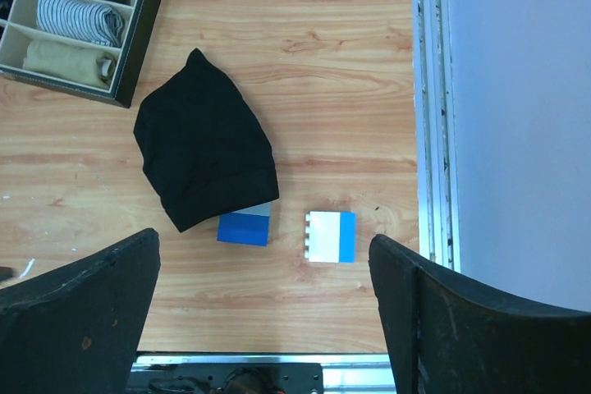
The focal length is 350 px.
To slide the cloth at (203, 141) away from the centre of the photo, which side of it should I push, left or right? Right
Would the cloth at (203, 141) mostly fit inside a crop of the image's left half? Yes
